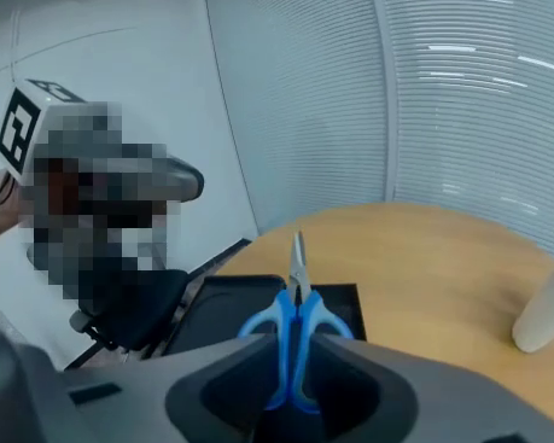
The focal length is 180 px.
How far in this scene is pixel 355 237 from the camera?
1.487 ft

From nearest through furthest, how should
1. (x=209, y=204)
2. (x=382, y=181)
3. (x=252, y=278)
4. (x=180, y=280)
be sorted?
1. (x=252, y=278)
2. (x=382, y=181)
3. (x=180, y=280)
4. (x=209, y=204)

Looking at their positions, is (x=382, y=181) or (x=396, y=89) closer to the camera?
(x=396, y=89)

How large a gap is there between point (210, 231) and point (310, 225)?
118.9cm

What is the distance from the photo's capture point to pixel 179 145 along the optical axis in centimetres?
122.4

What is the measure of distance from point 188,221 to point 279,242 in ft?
3.684

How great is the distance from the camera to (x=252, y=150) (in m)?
1.226

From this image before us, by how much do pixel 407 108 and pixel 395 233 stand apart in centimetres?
51.2

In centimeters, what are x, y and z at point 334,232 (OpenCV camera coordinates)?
(16.2, 2.9, 49.3)

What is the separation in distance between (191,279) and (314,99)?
5.320 ft

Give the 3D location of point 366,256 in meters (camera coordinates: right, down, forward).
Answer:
(0.202, 0.076, 0.378)

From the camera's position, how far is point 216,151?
1.411m

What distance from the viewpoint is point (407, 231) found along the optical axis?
429 millimetres

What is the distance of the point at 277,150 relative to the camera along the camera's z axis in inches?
42.74

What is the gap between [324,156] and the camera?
89.2 cm

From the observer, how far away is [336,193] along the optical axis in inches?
37.06

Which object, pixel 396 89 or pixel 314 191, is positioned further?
pixel 314 191

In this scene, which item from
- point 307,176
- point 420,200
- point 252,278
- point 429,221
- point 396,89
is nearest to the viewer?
point 252,278

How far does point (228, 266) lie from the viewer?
1.422ft

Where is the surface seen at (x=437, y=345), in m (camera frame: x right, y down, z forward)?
(0.229, 0.172, 0.168)

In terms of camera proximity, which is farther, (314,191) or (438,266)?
(314,191)

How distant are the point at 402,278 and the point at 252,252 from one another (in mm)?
354

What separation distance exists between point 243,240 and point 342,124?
4.599 ft
